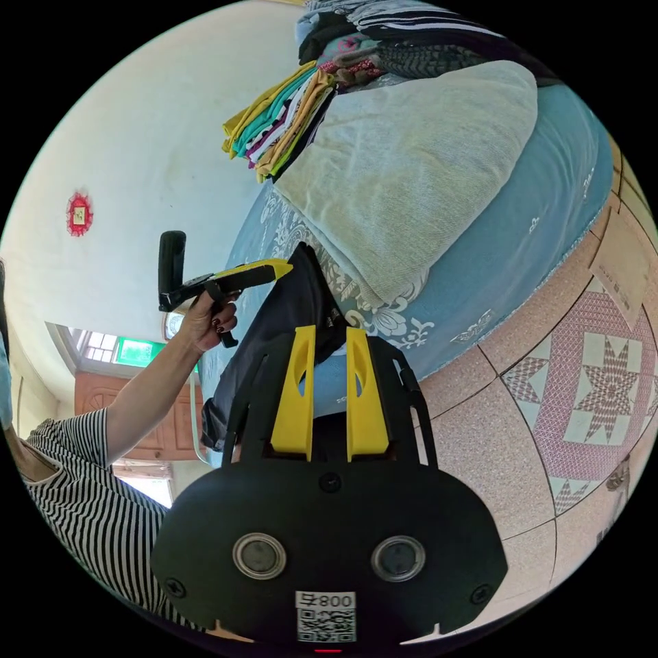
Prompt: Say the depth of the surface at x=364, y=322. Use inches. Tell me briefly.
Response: The distance between the lens and the surface at x=364, y=322 is 8.0 inches.

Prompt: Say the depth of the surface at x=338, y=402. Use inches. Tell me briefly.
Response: The distance between the lens and the surface at x=338, y=402 is 11.7 inches.

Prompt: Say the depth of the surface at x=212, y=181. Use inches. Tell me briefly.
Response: The distance between the lens and the surface at x=212, y=181 is 24.1 inches.

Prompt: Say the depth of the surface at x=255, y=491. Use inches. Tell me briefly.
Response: The distance between the lens and the surface at x=255, y=491 is 1.6 inches.

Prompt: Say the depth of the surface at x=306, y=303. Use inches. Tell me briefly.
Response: The distance between the lens and the surface at x=306, y=303 is 10.1 inches.

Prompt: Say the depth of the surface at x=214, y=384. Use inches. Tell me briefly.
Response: The distance between the lens and the surface at x=214, y=384 is 32.2 inches.

